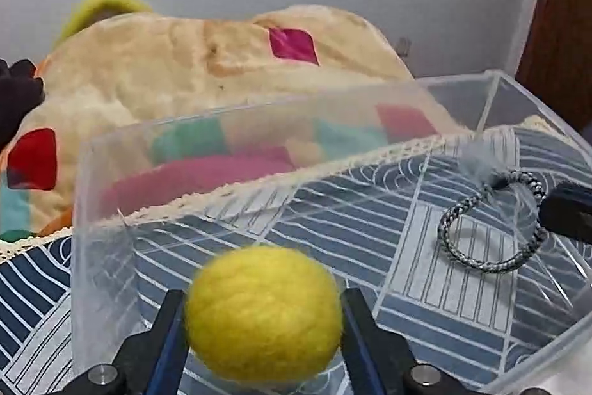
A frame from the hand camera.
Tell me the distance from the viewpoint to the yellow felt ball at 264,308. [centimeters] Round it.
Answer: 9
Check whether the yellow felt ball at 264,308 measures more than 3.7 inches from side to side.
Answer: No
